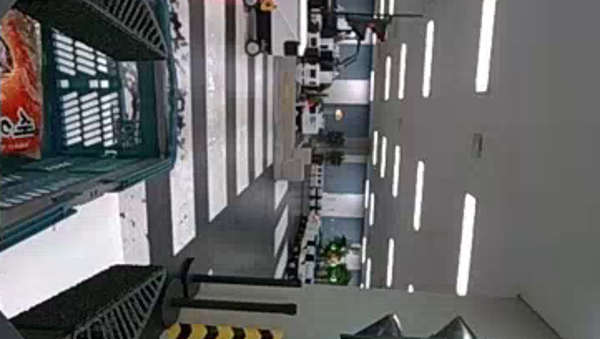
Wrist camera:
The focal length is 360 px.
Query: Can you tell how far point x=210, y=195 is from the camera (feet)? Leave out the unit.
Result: 10.7
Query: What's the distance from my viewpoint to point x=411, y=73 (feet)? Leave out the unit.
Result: 24.1
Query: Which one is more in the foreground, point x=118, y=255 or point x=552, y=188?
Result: point x=118, y=255
